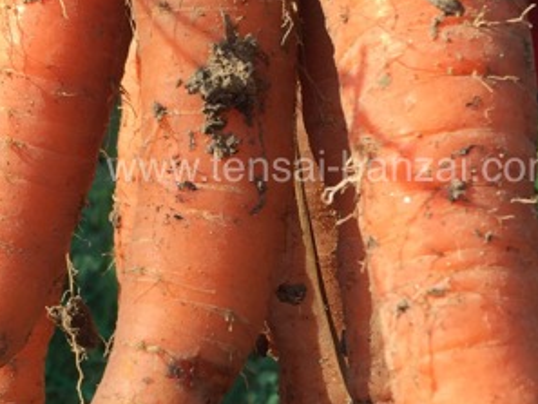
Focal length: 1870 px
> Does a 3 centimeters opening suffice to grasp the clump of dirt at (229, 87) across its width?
Yep
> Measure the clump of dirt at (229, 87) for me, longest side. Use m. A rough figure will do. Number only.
0.03
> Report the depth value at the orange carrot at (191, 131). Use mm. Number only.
362
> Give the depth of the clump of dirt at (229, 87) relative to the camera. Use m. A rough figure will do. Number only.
0.35
